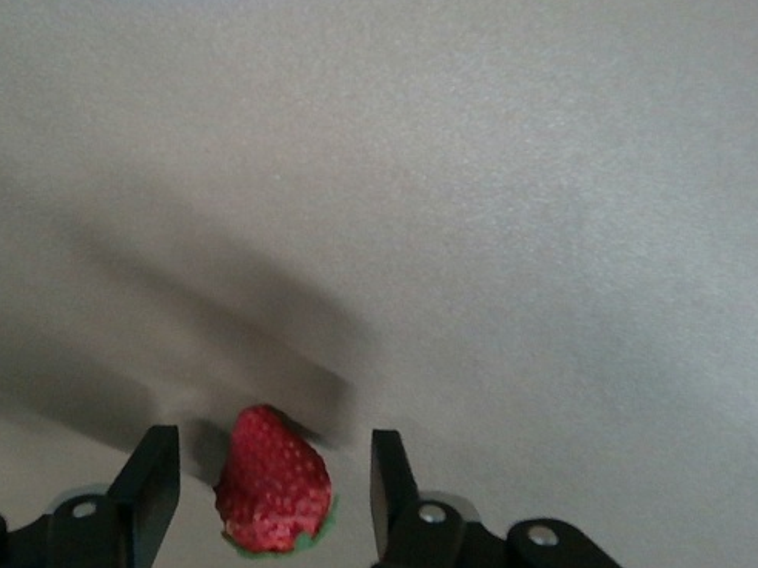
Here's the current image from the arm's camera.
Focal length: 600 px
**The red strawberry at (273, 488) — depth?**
14.6 centimetres.

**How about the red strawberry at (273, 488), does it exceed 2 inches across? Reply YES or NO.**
NO.

